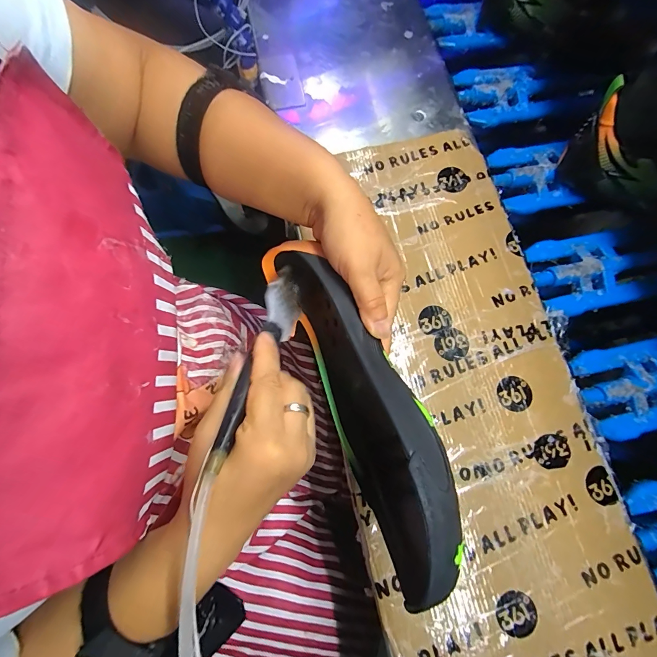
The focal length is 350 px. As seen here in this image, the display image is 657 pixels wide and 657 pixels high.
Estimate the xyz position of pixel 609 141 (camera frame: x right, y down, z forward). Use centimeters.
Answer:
(31.3, -20.9, 38.5)

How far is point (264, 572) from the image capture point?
39.6 centimetres

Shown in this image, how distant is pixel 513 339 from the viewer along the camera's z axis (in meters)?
0.35

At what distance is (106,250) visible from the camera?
189 millimetres

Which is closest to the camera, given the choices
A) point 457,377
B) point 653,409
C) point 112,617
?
point 112,617

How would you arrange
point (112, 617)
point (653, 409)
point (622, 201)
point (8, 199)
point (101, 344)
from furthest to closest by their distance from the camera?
point (622, 201), point (653, 409), point (112, 617), point (101, 344), point (8, 199)

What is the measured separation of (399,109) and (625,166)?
26.9 cm

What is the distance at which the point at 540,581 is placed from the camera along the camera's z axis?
0.30 m

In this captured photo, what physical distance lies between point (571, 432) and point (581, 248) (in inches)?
9.39

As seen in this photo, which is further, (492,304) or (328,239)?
(492,304)

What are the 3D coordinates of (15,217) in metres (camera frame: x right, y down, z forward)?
(-0.136, -0.048, 0.150)

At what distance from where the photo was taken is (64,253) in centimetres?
16.7

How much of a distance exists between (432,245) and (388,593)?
335mm

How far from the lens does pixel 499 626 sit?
288mm

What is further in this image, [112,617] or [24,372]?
[112,617]

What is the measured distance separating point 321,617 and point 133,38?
1.978ft

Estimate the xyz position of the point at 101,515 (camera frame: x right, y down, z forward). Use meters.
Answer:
(-0.118, 0.097, 0.180)

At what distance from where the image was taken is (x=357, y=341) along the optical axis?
240mm

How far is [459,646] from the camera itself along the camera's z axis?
0.933ft

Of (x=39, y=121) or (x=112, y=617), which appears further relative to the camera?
(x=112, y=617)

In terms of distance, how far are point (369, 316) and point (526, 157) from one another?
1.310 ft

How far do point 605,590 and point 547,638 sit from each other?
0.07m

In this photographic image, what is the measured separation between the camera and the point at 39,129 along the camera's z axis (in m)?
0.16
